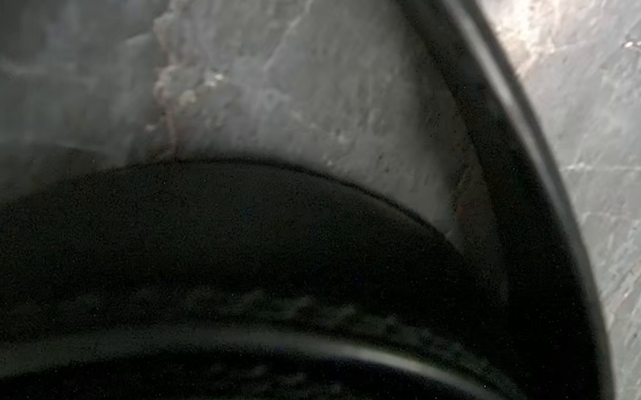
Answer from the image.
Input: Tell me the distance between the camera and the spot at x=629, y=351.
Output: 10 cm
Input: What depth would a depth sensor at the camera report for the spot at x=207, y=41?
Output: 7 cm
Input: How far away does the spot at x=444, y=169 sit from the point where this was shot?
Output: 8 cm
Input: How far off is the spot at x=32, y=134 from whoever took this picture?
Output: 7 cm
